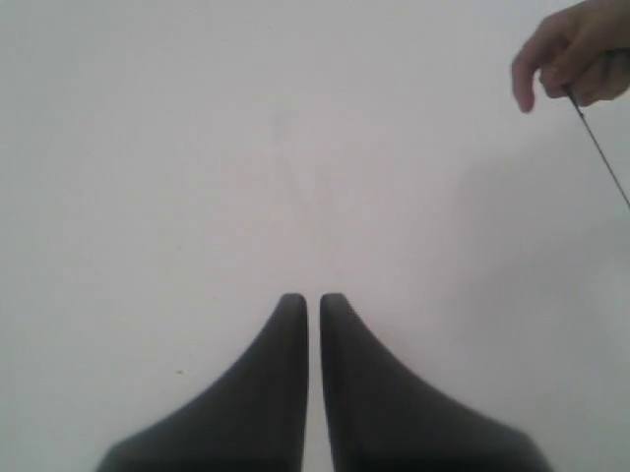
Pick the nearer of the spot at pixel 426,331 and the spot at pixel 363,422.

The closer one is the spot at pixel 363,422.

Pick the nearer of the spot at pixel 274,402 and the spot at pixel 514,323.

The closer one is the spot at pixel 274,402.

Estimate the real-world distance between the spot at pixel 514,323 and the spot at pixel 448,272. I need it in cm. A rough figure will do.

The distance is about 5 centimetres.

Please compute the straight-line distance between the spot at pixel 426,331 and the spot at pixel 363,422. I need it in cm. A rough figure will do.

Roughly 25 centimetres in a straight line.

